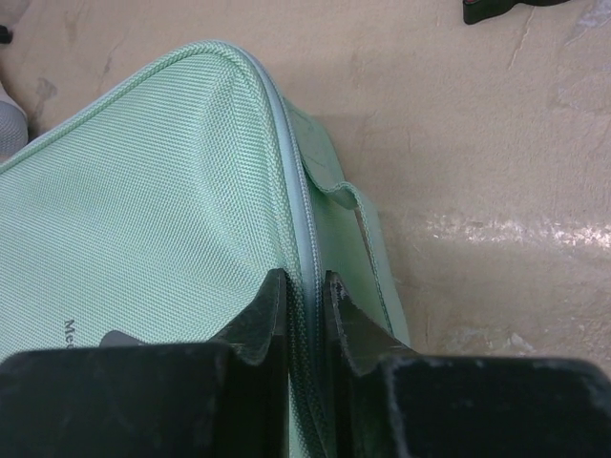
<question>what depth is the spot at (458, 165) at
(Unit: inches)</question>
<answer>7.8</answer>
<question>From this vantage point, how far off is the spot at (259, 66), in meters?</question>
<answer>0.139</answer>
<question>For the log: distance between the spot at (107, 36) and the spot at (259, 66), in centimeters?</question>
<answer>25.8</answer>
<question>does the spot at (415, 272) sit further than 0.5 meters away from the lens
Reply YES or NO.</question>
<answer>NO</answer>
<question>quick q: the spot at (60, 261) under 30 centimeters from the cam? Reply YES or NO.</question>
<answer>YES</answer>
